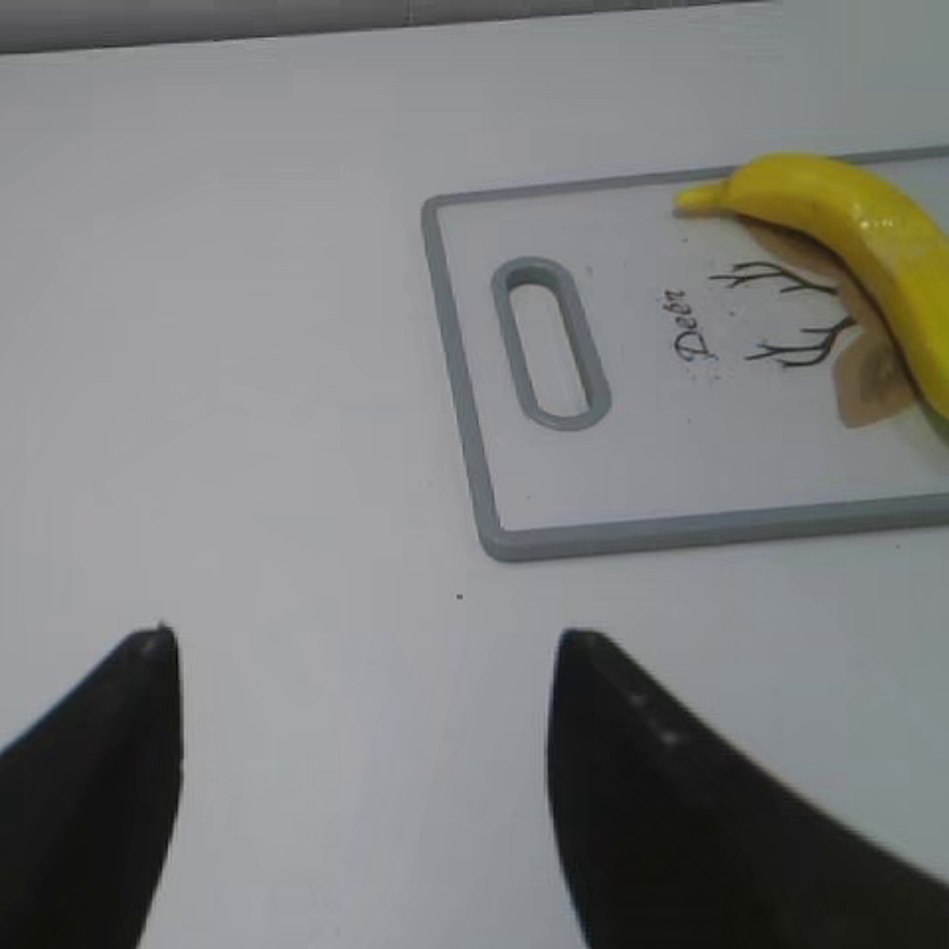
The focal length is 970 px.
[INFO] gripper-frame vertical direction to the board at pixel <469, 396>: down
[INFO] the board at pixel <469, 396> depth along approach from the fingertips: 32 centimeters
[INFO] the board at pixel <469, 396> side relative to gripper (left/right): right
